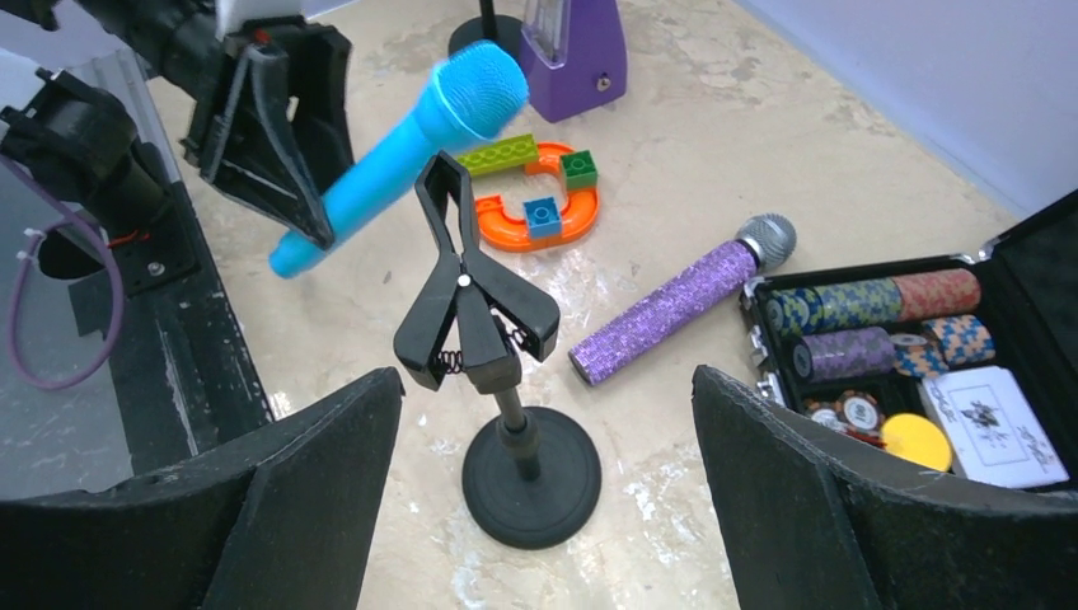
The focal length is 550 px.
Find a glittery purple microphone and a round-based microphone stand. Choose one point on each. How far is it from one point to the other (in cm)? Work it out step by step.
Glittery purple microphone: at (750, 254), depth ≈ 48.8 cm
Round-based microphone stand: at (506, 479), depth ≈ 42.7 cm
Gap across the image ≈ 27.8 cm
Depth gap = 48.8 − 42.7 = 6.1 cm
Distance = √(gap across the image² + depth gap²) = √(27.8² + 6.1²) = 28.5 cm
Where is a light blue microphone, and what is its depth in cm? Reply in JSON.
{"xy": [473, 98], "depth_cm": 28.9}
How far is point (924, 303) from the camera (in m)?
0.458
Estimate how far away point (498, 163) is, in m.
0.564
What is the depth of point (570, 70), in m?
0.582
